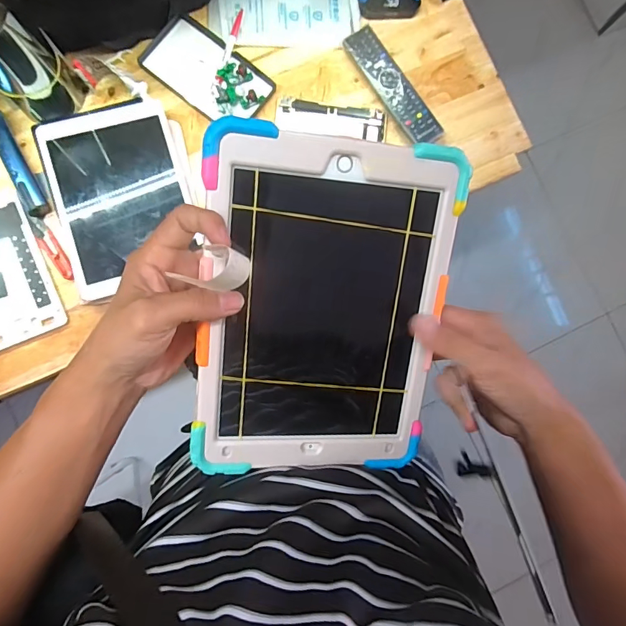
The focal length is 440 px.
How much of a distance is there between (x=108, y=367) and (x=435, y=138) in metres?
0.569

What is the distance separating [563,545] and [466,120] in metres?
0.584

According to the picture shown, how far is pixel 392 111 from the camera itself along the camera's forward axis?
2.134ft

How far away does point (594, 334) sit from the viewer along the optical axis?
1372 mm

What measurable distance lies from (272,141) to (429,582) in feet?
0.963

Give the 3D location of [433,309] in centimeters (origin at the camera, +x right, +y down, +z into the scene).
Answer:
(9.4, -0.2, 34.3)

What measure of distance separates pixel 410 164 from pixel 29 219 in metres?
0.539

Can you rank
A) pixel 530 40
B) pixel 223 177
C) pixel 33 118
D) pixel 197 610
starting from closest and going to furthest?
1. pixel 197 610
2. pixel 223 177
3. pixel 33 118
4. pixel 530 40

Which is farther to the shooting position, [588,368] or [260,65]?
[588,368]

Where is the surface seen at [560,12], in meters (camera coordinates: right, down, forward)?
(0.764, -0.929, 1.391)

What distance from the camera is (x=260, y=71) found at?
0.641 m

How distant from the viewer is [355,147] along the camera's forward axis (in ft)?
0.978

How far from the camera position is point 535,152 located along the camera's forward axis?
1545 mm

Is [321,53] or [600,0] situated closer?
[321,53]

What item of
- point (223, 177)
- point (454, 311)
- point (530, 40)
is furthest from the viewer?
point (530, 40)

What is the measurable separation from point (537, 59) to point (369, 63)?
1.163 metres

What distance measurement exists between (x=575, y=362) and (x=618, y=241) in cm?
39.5

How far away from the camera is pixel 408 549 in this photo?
0.949 ft

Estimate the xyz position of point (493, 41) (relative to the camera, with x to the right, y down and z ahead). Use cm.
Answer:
(61.7, -93.3, 153.7)

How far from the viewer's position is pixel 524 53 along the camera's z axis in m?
1.499

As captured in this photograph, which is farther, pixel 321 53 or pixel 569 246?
pixel 569 246

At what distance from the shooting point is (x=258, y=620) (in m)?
0.210

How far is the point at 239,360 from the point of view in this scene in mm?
502
